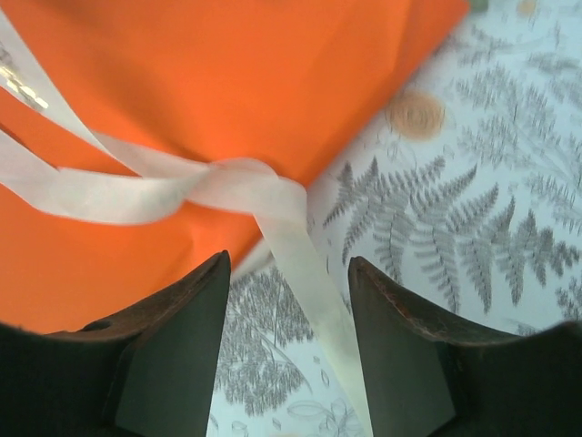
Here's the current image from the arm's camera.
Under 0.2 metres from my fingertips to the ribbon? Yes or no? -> yes
